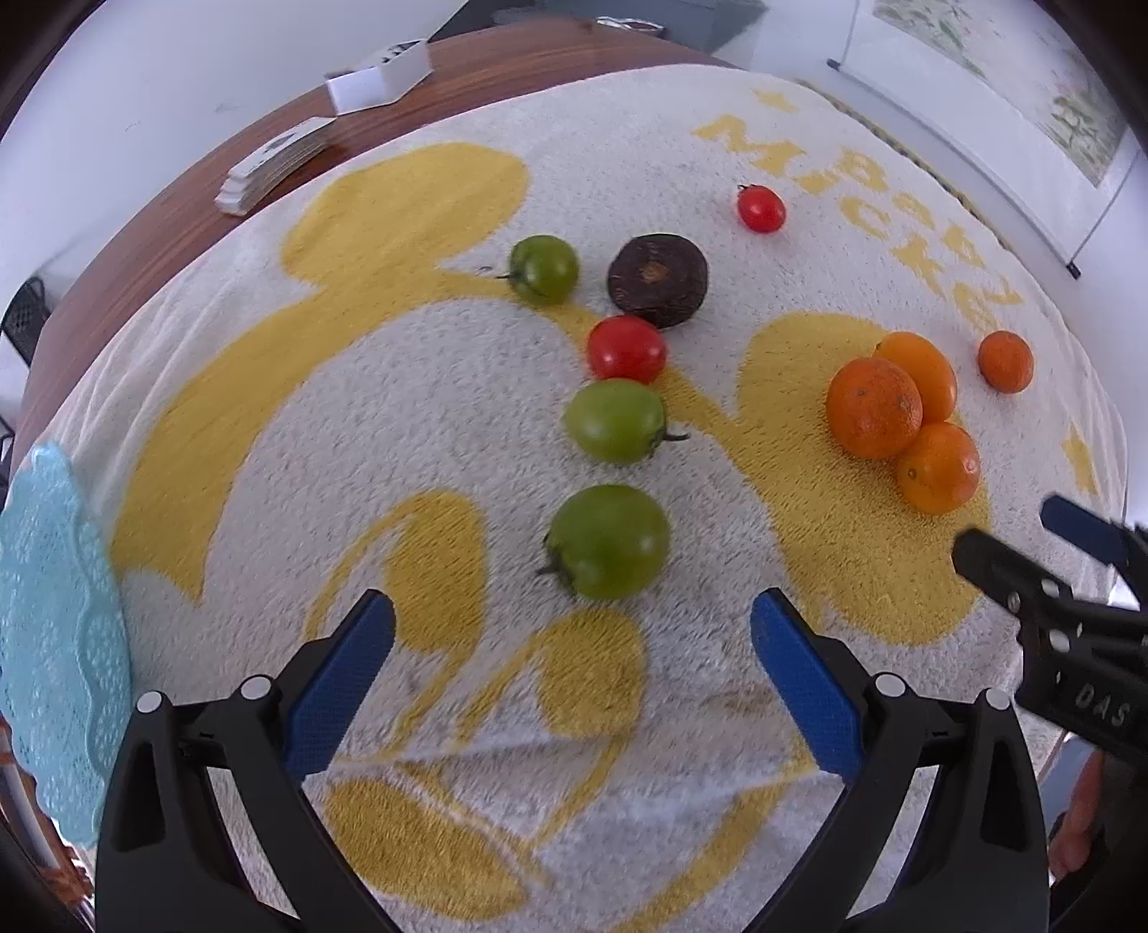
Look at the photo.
In the photo, is the towel at (x=332, y=410) further right or further left than the green fruit at (x=608, y=539)?
Options: left | right

left

With the gripper camera view in mind, would the green fruit at (x=608, y=539) be narrower than 0.6 inches?
Options: No | Yes

No

To reach the towel at (x=332, y=410), which way would the green tomato at (x=544, y=263) need to slide across the image, right or left?
Options: left | right

left

To head to the towel at (x=332, y=410), should the green tomato at (x=544, y=263) move down or up in the image?
Options: up | down

down

